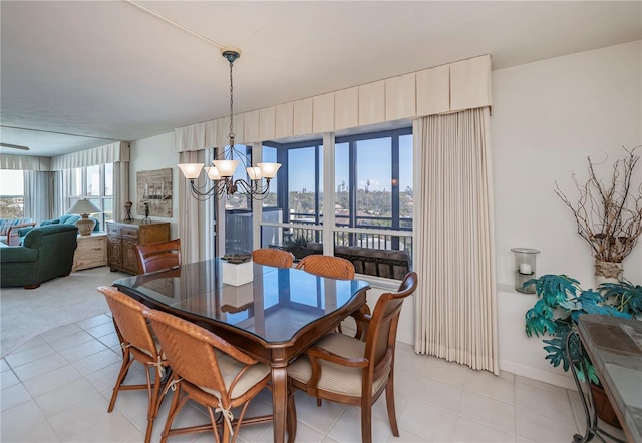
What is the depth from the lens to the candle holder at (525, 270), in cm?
240.0
